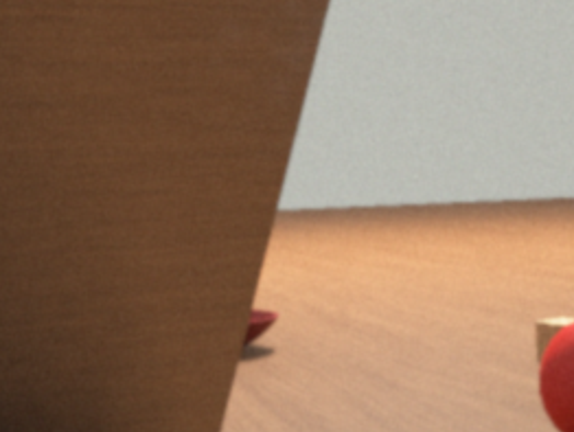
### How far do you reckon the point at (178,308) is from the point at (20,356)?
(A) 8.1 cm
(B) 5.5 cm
(B) 5.5 cm

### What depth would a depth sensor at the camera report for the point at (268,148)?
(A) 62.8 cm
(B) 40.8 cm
(B) 40.8 cm

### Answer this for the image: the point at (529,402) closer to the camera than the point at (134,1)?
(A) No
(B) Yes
(A) No

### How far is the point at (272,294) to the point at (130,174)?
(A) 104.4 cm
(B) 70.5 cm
(A) 104.4 cm

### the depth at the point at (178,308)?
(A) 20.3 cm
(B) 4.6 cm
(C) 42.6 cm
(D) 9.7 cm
(C) 42.6 cm

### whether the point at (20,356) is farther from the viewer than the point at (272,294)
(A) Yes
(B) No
(B) No

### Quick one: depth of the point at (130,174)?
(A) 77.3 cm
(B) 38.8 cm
(B) 38.8 cm

